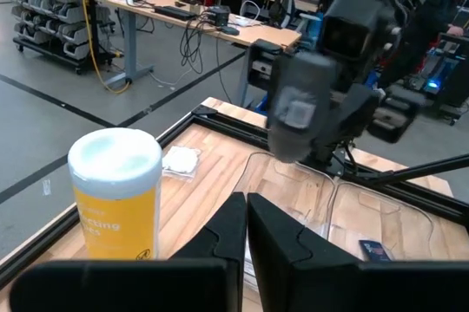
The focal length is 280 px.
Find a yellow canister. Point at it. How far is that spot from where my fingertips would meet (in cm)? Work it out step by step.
Where the fingertips would meet: at (247, 207), depth: about 11.0 cm
Yellow canister: at (115, 154), depth: about 32.7 cm
Forward = object depth - fingertip depth = 32.7 - 11.0 = 21.7 cm
Right of the fingertips: about -13.3 cm
Down from the fingertips: about -2.3 cm
Total distance = sqrt(forward^2 + right^2 + down^2) = sqrt(21.7^2 + (-13.3)^2 + (-2.3)^2) = 25.6 cm
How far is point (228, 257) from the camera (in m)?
0.060
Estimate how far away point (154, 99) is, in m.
2.685
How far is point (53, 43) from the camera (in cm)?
280.6
